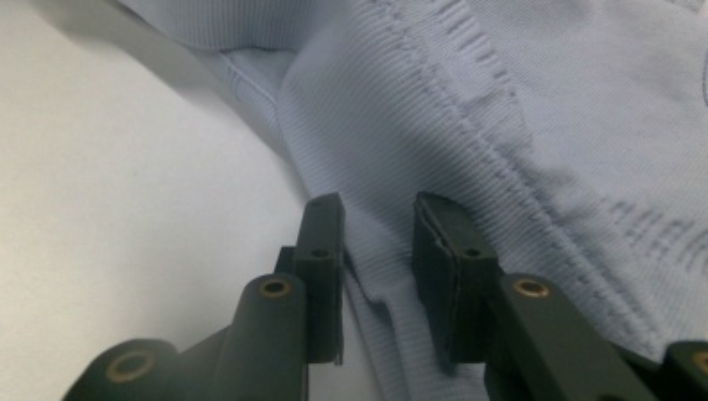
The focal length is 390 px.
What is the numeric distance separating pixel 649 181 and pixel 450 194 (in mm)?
96

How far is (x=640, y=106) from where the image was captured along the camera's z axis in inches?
6.72

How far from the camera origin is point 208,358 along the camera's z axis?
0.061 m

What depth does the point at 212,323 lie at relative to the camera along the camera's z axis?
4.11 inches

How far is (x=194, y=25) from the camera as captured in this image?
12.4 centimetres

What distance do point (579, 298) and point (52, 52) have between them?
0.634ft

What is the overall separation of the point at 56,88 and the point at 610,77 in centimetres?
22.7

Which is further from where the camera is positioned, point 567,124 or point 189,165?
point 567,124

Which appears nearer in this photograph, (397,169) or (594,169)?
(397,169)

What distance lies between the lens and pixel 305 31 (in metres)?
0.119

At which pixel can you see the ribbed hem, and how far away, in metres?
[386, 283], 0.096 metres

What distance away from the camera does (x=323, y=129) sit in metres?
0.107

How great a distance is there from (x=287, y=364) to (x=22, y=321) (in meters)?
0.091

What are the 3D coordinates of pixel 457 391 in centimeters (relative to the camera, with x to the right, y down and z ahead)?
(2.2, 4.1, 8.3)

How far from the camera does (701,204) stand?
0.134 meters

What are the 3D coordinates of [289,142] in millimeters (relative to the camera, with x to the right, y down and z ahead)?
(-19, -17, 116)

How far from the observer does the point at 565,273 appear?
86 mm

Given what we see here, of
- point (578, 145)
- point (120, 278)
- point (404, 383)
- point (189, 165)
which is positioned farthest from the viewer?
point (578, 145)
